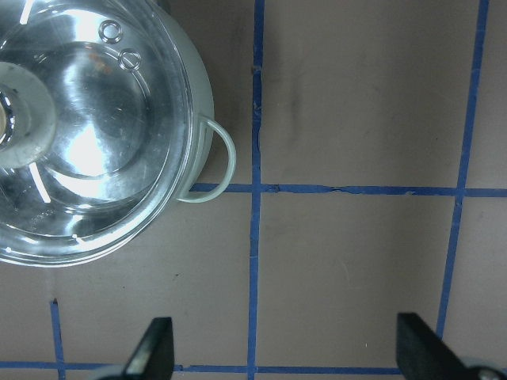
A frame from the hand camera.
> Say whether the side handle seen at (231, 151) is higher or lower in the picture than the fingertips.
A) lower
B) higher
B) higher
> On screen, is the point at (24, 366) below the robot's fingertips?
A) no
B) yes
B) yes
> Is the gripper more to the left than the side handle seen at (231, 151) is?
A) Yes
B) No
B) No
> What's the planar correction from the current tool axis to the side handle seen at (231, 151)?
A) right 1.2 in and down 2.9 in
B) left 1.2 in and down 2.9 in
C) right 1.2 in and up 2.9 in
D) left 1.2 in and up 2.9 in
D) left 1.2 in and up 2.9 in
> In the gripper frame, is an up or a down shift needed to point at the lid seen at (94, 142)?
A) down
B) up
B) up
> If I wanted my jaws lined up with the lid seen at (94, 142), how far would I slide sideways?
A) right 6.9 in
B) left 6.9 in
B) left 6.9 in
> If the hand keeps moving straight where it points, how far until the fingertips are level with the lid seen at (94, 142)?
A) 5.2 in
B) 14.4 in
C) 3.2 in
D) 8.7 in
D) 8.7 in
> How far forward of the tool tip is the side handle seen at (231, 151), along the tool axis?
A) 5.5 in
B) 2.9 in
A) 5.5 in
